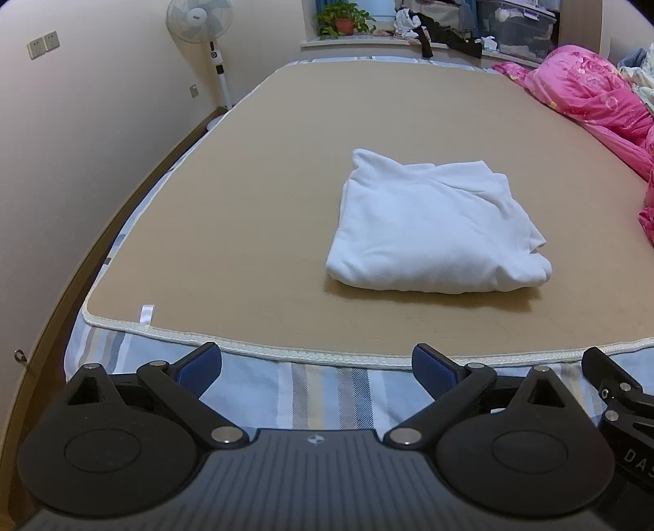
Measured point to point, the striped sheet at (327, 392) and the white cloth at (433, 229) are 22.6 cm apart.
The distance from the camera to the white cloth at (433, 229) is 35.0 cm.
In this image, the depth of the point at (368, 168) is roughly 45.4 cm.
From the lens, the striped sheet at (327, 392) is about 29.5 cm away.
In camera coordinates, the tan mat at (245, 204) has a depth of 51.2 cm.
